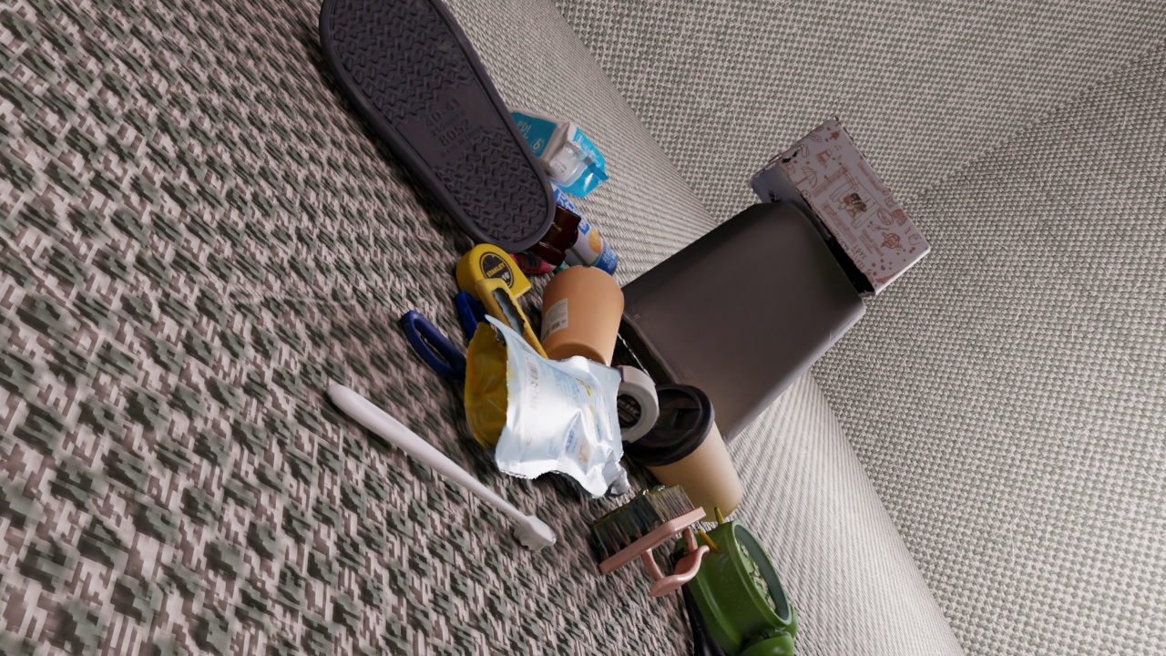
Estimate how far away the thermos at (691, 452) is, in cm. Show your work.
Edge pixels: (657, 387), (726, 517)
Real size parallel to the image plane: about 14.2 cm
Size in pixels = sqrt((726 - 657)^2 + (517 - 387)^2) = 147 px
Focal length: about 840 px
Depth = focal length * real size / size in pixels = 840 * 14.2 / 147 = 81.1 cm
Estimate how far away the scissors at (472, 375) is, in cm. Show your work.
Edge pixels: (403, 314), (495, 448)
Real size parallel to the image plane: about 11.5 cm
Size in pixels = sqrt((495 - 403)^2 + (448 - 314)^2) = 163 px
Depth = focal length * real size / size in pixels = 840 * 11.5 / 163 = 59.3 cm
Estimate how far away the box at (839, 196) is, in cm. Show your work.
Edge pixels: (789, 148), (891, 283)
Real size parallel to the image plane: about 19.4 cm
Size in pixels = sqrt((891 - 789)^2 + (283 - 148)^2) = 169 px
Depth = focal length * real size / size in pixels = 840 * 19.4 / 169 = 96.4 cm
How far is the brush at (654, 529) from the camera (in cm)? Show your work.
Edge pixels: (594, 546), (708, 547)
Real size parallel to the image plane: about 8.9 cm
Size in pixels = sqrt((708 - 594)^2 + (547 - 546)^2) = 114 px
Depth = focal length * real size / size in pixels = 840 * 8.9 / 114 = 65.6 cm
